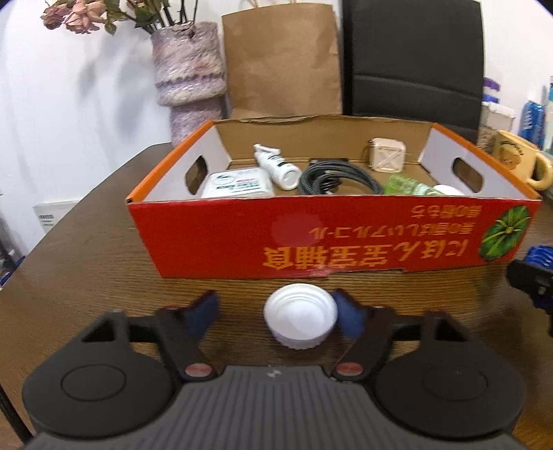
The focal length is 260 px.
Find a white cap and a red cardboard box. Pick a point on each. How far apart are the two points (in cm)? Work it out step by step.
White cap: pixel (300, 313), depth ≈ 13.9 cm
Red cardboard box: pixel (287, 235), depth ≈ 15.3 cm
Offset across the image ≈ 4.4 cm
Depth offset = 15.3 - 13.9 = 1.4 cm
Distance = √(offset across the image² + depth offset²) = √(4.4² + 1.4²) = 4.6 cm
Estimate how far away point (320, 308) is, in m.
0.140
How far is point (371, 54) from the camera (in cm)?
30.8
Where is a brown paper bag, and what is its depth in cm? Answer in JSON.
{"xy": [283, 64], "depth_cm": 37.3}
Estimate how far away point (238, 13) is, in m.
0.338
